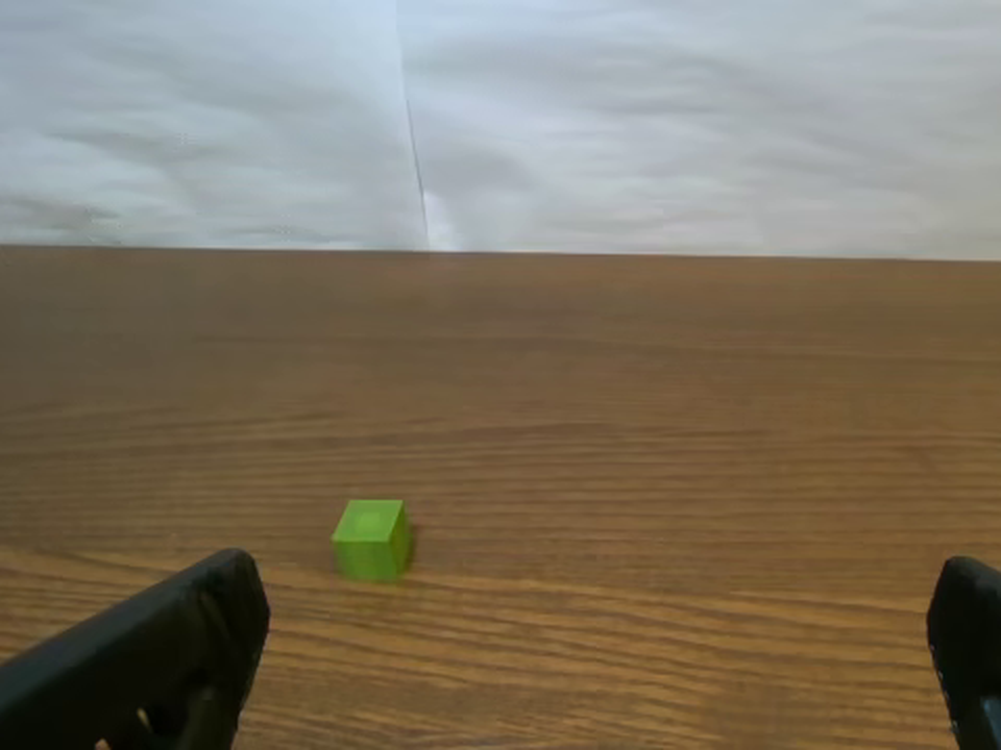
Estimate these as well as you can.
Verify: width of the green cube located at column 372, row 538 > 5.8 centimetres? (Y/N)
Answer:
N
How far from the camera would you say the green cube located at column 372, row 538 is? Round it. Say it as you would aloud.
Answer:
Thirty-one centimetres
